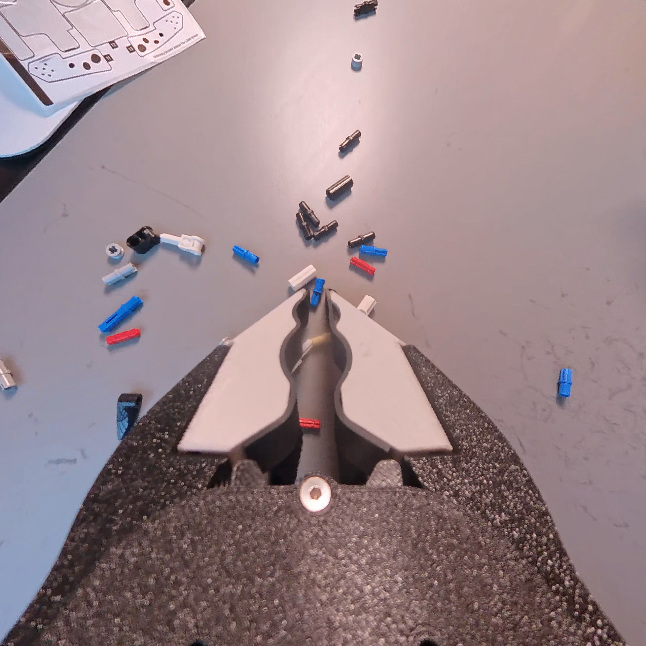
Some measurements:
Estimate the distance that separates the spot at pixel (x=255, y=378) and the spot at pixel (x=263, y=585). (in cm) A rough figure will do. Roughly 5 cm.
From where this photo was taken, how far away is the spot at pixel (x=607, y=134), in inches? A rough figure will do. The spot at pixel (x=607, y=134) sits about 7 in away.
